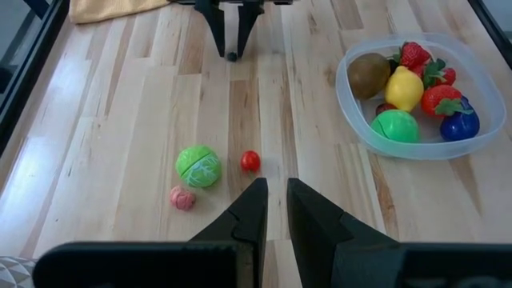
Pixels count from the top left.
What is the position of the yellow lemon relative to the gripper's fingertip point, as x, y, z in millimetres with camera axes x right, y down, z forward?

164, -92, 196

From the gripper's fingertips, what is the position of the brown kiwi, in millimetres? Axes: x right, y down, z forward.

124, -110, 205

